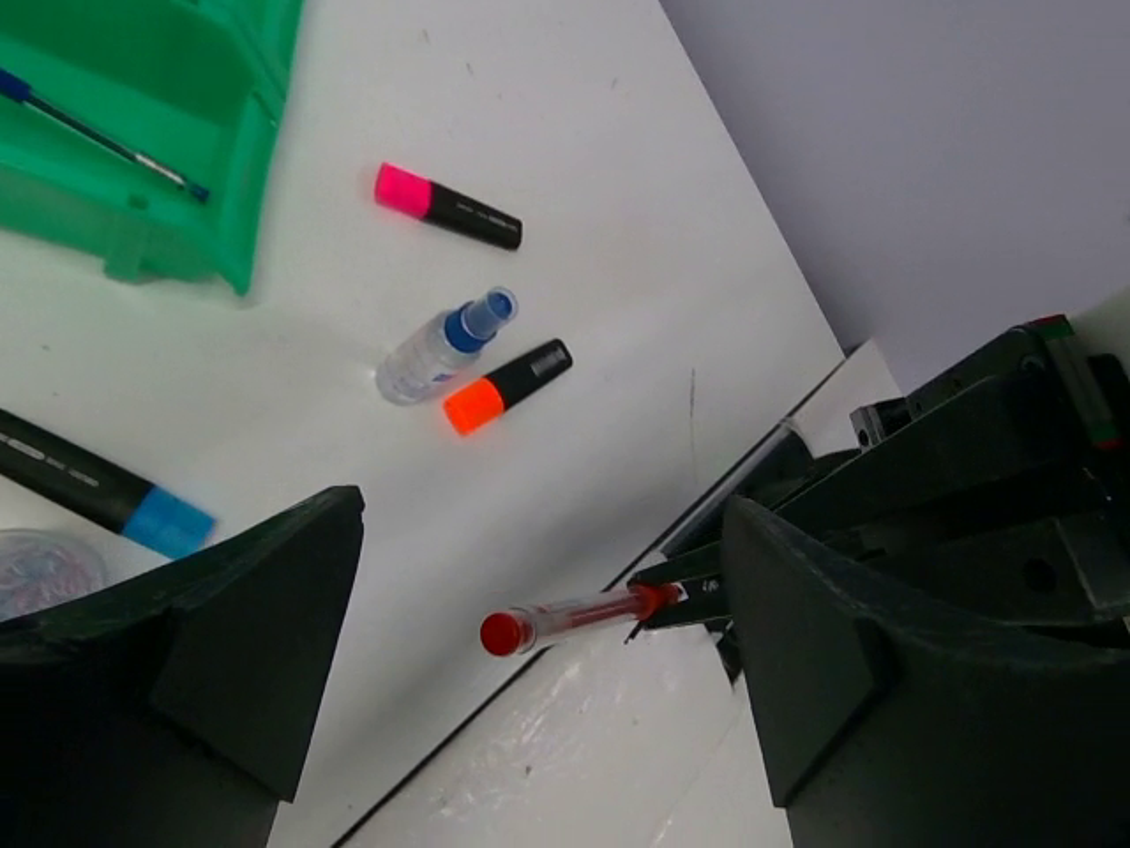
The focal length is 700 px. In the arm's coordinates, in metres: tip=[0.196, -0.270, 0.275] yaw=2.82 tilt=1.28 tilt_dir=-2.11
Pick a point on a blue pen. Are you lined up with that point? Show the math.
Blue pen: pixel (29, 96)
Where the gripper would land if it went straight down: (255, 597)
Gap right in the image ≈ -0.138 m
Gap up in the image ≈ 0.213 m
Image right, in the arm's axes = (cos(yaw), sin(yaw)) = (cos(2.82), sin(2.82)) = (-0.949, 0.316)
Image up, in the arm's axes = (-sin(yaw), cos(yaw)) = (-0.316, -0.949)
Move = gap right × image right + gap up × image up = -0.138 × (-0.949, 0.316) + 0.213 × (-0.316, -0.949) = (0.064, -0.246) m
Target = tip + move = (0.196, -0.270) + (0.064, -0.246) = (0.260, -0.516) m
Length of the move = √(0.064² + (-0.246)²) = 0.254 m
Lined up (within 0.02 m)? 0.254 ≥ 0.02, so no
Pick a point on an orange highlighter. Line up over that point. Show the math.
Orange highlighter: pixel (477, 405)
Where the gripper would land if it went straight down: (255, 597)
Gap right in the image ≈ 0.110 m
Gap up in the image ≈ 0.123 m
Image right, in the arm's axes = (cos(yaw), sin(yaw)) = (cos(2.82), sin(2.82)) = (-0.949, 0.316)
Image up, in the arm's axes = (-sin(yaw), cos(yaw)) = (-0.316, -0.949)
Move = gap right × image right + gap up × image up = 0.110 × (-0.949, 0.316) + 0.123 × (-0.316, -0.949) = (-0.143, -0.082) m
Target = tip + move = (0.196, -0.270) + (-0.143, -0.082) = (0.053, -0.352) m
Length of the move = √((-0.143)² + (-0.082)²) = 0.165 m
Lined up before the move (within 0.02 m)? 0.165 ≥ 0.02, so no
